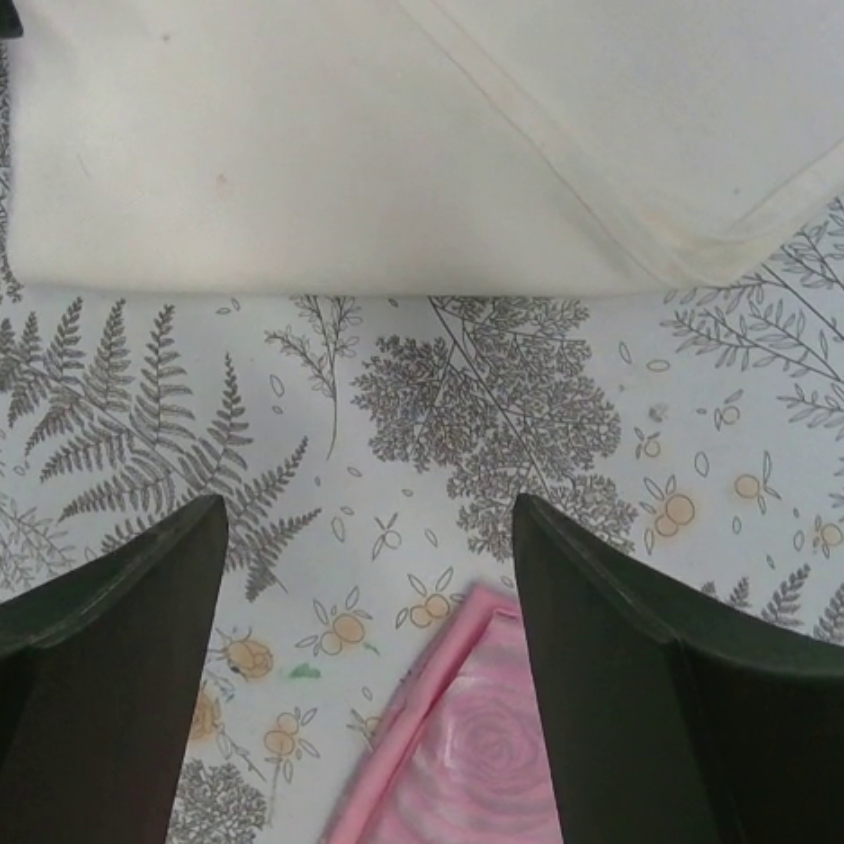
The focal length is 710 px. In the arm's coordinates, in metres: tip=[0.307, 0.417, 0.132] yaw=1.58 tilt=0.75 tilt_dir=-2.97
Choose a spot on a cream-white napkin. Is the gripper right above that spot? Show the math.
Cream-white napkin: pixel (355, 137)
Spot straight below the gripper: (416, 432)
Error right in the image ≈ -0.022 m
Error up in the image ≈ 0.103 m
Image right, in the arm's axes = (cos(yaw), sin(yaw)) = (cos(1.58), sin(1.58)) = (-0.009, 1.000)
Image up, in the arm's axes = (-sin(yaw), cos(yaw)) = (-1.000, -0.009)
Move = error right × image right + error up × image up = -0.022 × (-0.009, 1.000) + 0.103 × (-1.000, -0.009) = (-0.103, -0.023) m
Goal = tip + move = (0.307, 0.417) + (-0.103, -0.023) = (0.204, 0.394) m
Distance to move = √((-0.103)² + (-0.023)²) = 0.106 m
Lined up (within 0.02 m)? 0.106 ≥ 0.02, so no
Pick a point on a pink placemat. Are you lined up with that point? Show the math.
Pink placemat: pixel (454, 771)
Spot straight below the gripper: (416, 432)
Error right in the image ≈ 0.017 m
Error up in the image ≈ -0.128 m
Image right, in the arm's axes = (cos(yaw), sin(yaw)) = (cos(1.58), sin(1.58)) = (-0.009, 1.000)
Image up, in the arm's axes = (-sin(yaw), cos(yaw)) = (-1.000, -0.009)
Move = error right × image right + error up × image up = 0.017 × (-0.009, 1.000) + (-0.128) × (-1.000, -0.009) = (0.128, 0.018) m
Goal = tip + move = (0.307, 0.417) + (0.128, 0.018) = (0.435, 0.435) m
Distance to move = √(0.128² + 0.018²) = 0.129 m
Lined up (within 0.02 m)? 0.129 ≥ 0.02, so no
